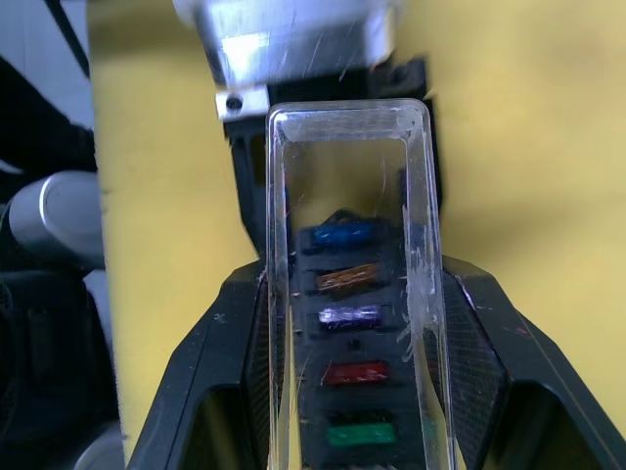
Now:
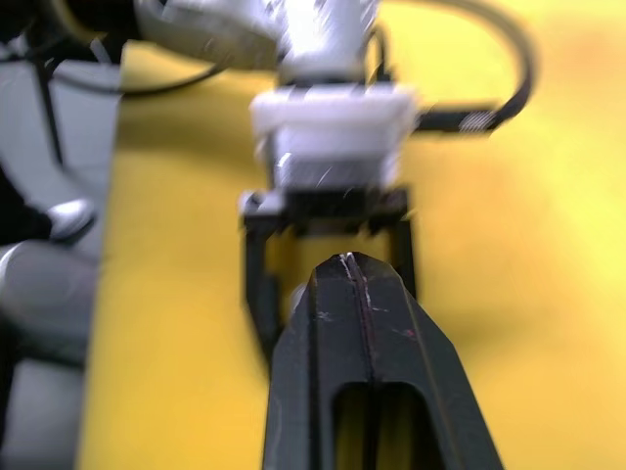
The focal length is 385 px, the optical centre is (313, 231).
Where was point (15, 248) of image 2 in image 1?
[48, 181]
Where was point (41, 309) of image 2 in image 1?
[87, 237]
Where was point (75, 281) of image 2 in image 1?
hidden
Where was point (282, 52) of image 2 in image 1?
out of view
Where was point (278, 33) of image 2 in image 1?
out of view
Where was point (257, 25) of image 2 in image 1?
out of view
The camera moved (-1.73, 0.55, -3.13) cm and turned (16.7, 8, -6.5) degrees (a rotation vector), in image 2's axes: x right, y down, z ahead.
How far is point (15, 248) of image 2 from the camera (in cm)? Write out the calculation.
Same point in image 1: (48, 181)
Lens distortion: small
Corrected for the turn = (48, 181) rotated by (-16.7, -8, 6.5) degrees = (-36, 258)
Shift in x = -36 - 15 = -51 px
Pixels from centre = -36 - 313 = -349 px
Depth = (focal length × move right - pixels from centre × move ahead) / shift = (385 × (-1.73) - (-349) × (-3.13)) / (-51) = (-666.05 - 1092.37) / (-51) = -1758.42 / (-51) = 34.5 cm
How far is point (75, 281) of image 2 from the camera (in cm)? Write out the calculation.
Same point in image 1: hidden, so can't triangulate
Depth by eye ≈ 37.3 cm
